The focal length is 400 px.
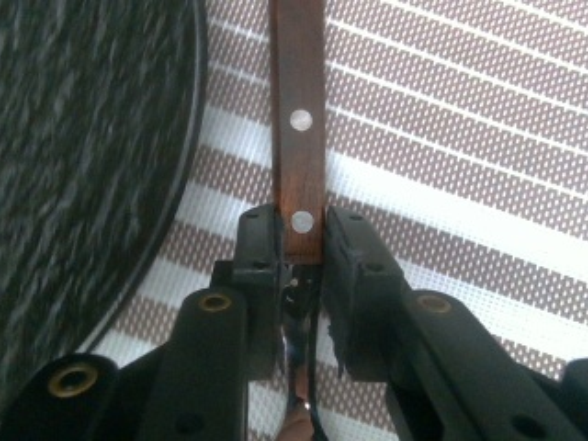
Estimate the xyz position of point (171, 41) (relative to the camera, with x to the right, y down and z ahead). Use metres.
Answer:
(-0.029, -0.043, 0.093)

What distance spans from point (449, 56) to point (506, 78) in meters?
0.018

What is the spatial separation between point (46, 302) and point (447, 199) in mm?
108

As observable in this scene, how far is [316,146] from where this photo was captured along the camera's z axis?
0.296 feet

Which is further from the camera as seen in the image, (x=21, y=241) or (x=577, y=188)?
(x=577, y=188)

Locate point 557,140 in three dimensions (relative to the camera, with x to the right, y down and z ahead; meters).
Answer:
(0.077, -0.024, 0.124)

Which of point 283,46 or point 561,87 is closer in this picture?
point 283,46

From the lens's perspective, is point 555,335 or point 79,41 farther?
point 555,335

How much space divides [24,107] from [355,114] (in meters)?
0.089

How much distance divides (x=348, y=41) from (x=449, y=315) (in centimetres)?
8.6

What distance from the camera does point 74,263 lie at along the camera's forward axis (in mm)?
88

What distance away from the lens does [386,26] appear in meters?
0.122

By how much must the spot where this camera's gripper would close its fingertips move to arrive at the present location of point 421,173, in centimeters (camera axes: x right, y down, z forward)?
(3.7, -2.0, 0.6)

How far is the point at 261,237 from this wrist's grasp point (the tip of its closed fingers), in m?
0.033

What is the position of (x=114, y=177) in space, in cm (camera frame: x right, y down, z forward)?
(-4.2, -1.0, 9.1)

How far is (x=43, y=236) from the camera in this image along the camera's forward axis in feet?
0.298

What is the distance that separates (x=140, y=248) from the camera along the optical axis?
0.279ft

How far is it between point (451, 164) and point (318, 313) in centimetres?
6.1

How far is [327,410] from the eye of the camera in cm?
10.5

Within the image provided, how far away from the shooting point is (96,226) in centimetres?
8.9

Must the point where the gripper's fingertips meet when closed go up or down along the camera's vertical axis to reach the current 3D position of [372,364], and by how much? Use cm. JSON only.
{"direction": "down", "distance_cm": 2.2}

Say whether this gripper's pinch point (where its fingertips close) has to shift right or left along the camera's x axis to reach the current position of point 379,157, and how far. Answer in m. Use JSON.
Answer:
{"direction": "right", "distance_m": 0.025}

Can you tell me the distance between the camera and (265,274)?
72 millimetres

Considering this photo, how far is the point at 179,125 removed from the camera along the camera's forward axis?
90 mm

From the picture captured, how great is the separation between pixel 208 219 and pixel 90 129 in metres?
0.038
